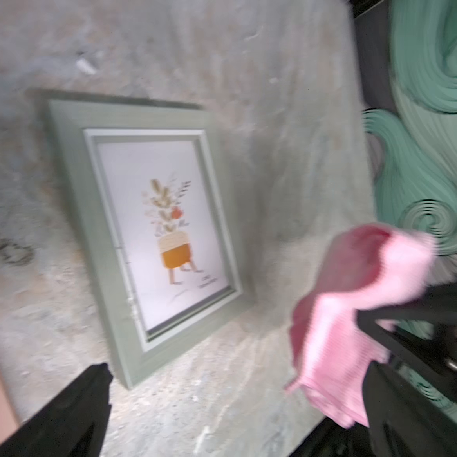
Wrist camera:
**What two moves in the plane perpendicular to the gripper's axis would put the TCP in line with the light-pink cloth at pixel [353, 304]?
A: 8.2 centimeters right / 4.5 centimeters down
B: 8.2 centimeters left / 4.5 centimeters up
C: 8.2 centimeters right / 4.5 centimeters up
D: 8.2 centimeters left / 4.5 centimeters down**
A

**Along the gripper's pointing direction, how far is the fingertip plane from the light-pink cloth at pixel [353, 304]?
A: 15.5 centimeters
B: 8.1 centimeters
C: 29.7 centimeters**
B

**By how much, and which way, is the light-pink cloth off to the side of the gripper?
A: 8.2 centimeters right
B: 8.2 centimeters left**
A

